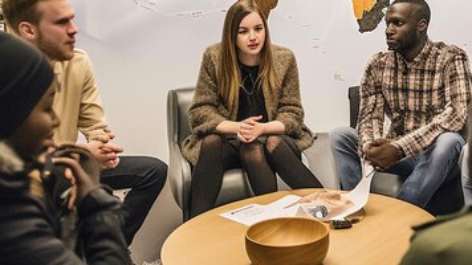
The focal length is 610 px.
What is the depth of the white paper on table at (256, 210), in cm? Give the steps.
Endpoints: (221, 215), (301, 197)
Actual size ≈ 33.4 cm
Size in pixels = √((301 - 221)² + (215 - 197)²) = 82 px
Distance from the camera = focal length · actual size / size in pixels = 610 · 33.4 / 82 = 248.5 cm
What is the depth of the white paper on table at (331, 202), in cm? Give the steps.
Endpoints: (297, 213), (375, 172)
Actual size ≈ 33.9 cm
Size in pixels = √((375 - 297)² + (213 - 172)²) = 88 px
Distance from the camera = focal length · actual size / size in pixels = 610 · 33.9 / 88 = 235.0 cm
